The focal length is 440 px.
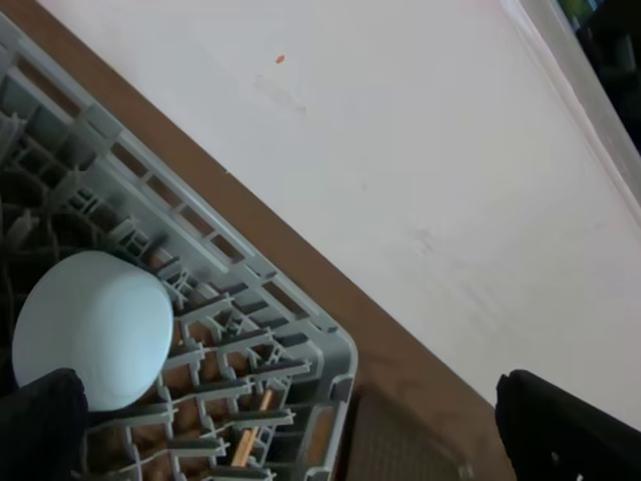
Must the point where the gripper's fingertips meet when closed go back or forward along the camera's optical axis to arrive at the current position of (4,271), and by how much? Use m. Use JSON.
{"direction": "forward", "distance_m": 0.222}

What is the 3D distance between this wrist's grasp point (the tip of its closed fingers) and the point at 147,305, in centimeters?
25.1

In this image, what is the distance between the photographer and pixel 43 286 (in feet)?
0.90

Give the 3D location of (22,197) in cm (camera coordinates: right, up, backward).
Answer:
(-25.8, 3.8, -35.3)

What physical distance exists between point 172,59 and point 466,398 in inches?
29.12

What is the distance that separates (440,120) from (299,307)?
0.24 m

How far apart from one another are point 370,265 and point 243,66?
1.085 ft

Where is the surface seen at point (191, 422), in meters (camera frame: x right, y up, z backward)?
(-0.123, -0.173, -0.402)

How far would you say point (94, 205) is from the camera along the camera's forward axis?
15.50 inches

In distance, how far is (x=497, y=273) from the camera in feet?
1.98

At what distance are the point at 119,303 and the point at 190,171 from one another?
0.26 meters

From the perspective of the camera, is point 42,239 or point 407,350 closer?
point 42,239

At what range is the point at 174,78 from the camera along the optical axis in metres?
0.48

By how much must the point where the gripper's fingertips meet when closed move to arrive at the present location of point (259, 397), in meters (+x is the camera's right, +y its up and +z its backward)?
(-0.058, -0.137, -0.372)

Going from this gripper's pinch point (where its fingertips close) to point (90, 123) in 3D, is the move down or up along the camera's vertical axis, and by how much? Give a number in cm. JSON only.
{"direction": "up", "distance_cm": 13.3}

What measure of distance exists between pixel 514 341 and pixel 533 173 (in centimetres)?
33.1

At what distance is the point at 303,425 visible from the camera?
0.44 metres

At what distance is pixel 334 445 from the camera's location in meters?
0.41

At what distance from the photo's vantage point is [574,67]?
0.42m

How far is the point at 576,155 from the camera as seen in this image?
18.13 inches

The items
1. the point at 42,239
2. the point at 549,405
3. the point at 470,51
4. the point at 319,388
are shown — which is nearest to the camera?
the point at 549,405

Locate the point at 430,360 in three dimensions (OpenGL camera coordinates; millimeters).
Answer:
(190, -208, -770)

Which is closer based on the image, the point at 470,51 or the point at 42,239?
the point at 42,239

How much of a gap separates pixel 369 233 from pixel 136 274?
352mm

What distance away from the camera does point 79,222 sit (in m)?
0.38

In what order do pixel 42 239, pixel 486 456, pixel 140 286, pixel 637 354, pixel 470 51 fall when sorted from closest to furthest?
pixel 140 286 → pixel 42 239 → pixel 470 51 → pixel 637 354 → pixel 486 456

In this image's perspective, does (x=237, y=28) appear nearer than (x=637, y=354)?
Yes
